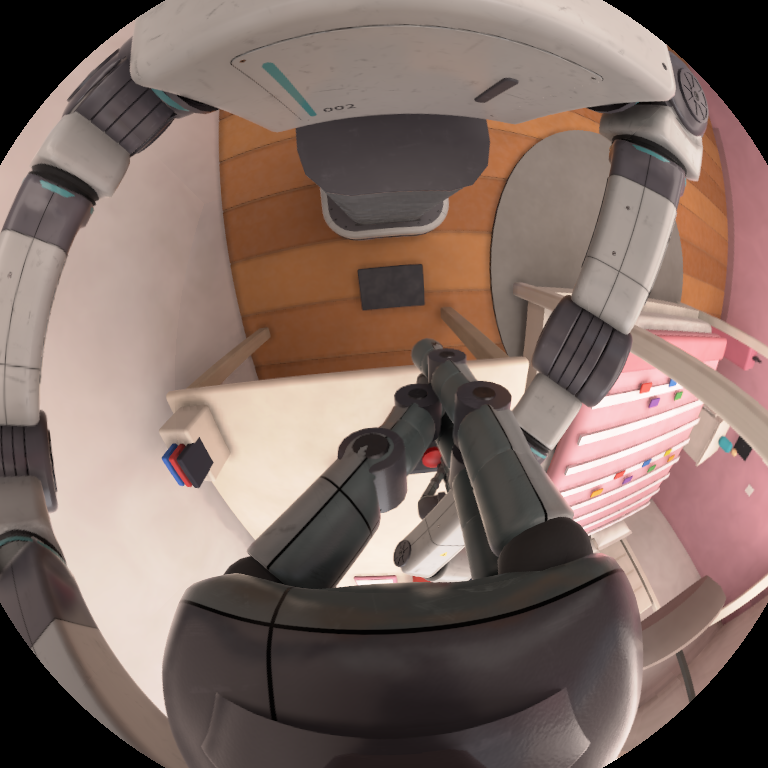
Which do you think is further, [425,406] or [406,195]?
[406,195]

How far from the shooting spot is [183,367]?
79.1 cm

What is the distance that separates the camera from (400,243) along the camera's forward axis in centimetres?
110.5

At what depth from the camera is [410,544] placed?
0.35 m

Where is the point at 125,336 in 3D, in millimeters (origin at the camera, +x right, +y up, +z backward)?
(-757, 139, -509)

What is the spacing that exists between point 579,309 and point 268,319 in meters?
1.33

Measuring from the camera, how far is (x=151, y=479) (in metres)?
0.56

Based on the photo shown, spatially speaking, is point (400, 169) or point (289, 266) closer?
point (400, 169)

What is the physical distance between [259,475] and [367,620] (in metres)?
0.86

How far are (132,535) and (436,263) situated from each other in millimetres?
1560

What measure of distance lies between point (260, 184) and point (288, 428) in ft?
3.79

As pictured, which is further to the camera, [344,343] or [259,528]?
[344,343]

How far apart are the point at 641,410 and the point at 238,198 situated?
2238 millimetres

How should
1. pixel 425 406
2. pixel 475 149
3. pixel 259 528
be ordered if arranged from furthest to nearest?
1. pixel 259 528
2. pixel 475 149
3. pixel 425 406

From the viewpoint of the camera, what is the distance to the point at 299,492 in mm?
776

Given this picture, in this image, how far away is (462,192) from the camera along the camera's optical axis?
0.98 metres

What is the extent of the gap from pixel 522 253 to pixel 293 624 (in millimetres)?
1446

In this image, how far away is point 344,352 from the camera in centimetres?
135.5

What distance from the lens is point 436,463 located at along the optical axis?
59.9 centimetres

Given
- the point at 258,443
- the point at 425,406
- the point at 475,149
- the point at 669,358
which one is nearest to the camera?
the point at 425,406

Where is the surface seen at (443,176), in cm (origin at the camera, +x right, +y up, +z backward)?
(9.5, 33.1, -32.8)

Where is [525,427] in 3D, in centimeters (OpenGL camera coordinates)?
(16.1, -4.9, -27.1)

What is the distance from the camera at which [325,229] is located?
1063mm
